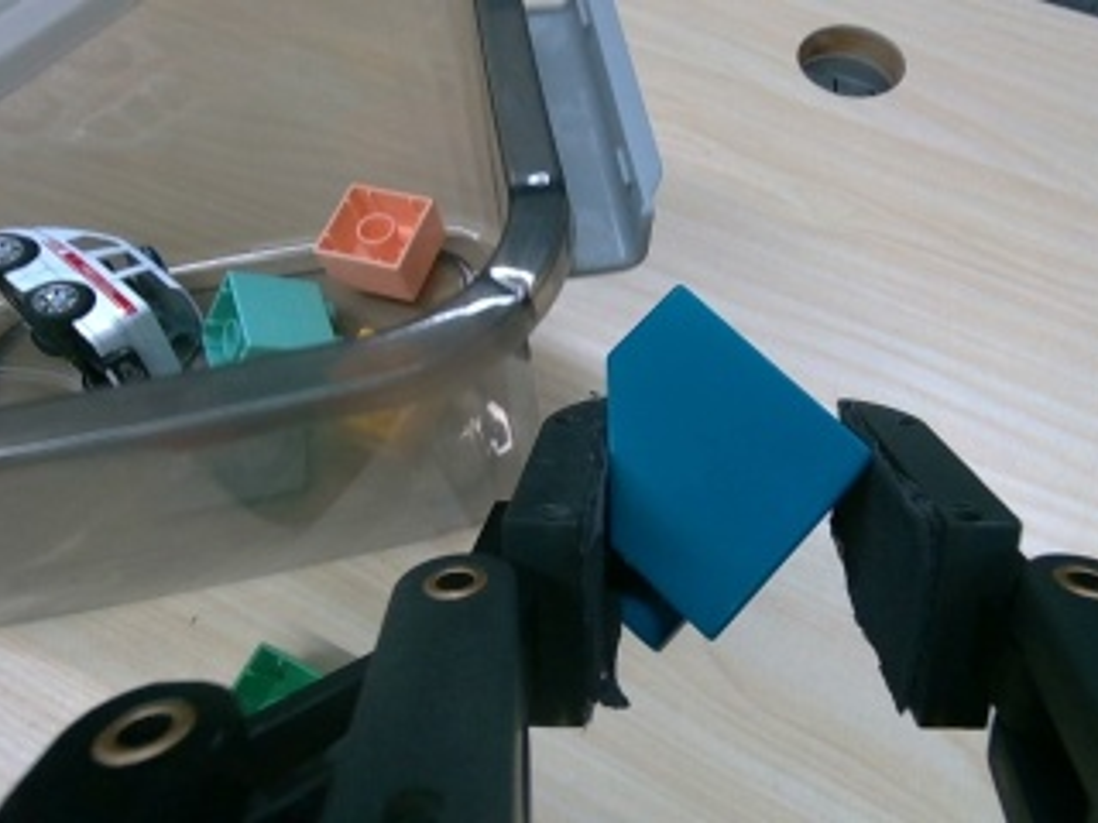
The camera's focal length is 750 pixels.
Tell me the distance from the viewpoint to the green brick at pixel (269,320).
a) 23.7 cm
b) 44.9 cm
a
Which is further off, the toy car or the blue plastic brick at pixel (722,454)?
a) the toy car
b) the blue plastic brick
a
Quick check: the orange brick at pixel (379,238) wider than 9 cm?
a) Yes
b) No
b
